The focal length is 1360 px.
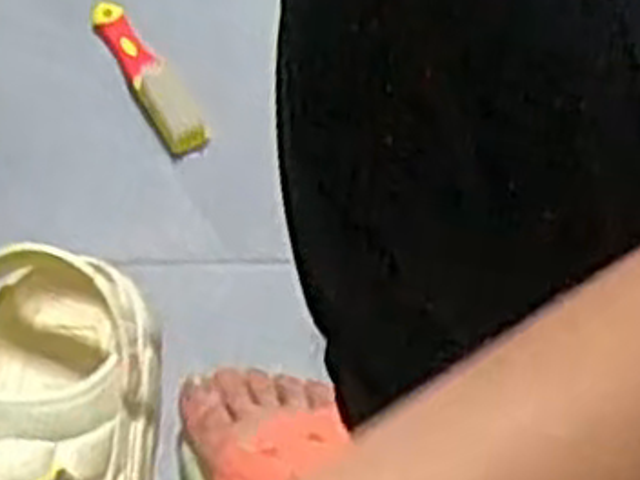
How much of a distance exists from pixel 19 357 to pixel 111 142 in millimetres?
197

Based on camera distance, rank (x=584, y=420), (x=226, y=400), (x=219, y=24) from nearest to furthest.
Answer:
(x=584, y=420) → (x=226, y=400) → (x=219, y=24)

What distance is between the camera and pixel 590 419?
290 mm

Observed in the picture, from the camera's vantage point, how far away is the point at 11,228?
0.912 metres

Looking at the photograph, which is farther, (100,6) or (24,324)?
(100,6)

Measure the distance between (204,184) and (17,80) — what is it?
0.585 feet

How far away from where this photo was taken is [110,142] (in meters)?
0.928

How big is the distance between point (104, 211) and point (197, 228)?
70 millimetres

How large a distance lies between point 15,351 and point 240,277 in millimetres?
154

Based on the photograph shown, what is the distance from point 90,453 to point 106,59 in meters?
0.354

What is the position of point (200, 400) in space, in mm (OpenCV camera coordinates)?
(-67, 91, 768)

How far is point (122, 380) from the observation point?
73.7 cm

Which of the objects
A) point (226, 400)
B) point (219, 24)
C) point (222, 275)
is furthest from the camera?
point (219, 24)

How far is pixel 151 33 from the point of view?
3.177ft

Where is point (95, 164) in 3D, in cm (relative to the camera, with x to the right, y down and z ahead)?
(-15.3, -5.1, 92.0)

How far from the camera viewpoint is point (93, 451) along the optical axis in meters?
0.707

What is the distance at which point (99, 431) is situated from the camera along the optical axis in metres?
0.717

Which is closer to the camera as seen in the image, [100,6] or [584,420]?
[584,420]

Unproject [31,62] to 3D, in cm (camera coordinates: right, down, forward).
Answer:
(-20.9, -12.9, 97.7)

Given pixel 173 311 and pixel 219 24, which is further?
pixel 219 24

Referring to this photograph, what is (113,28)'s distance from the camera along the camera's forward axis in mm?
977

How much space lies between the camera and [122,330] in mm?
738

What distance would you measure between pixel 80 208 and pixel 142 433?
0.213 metres
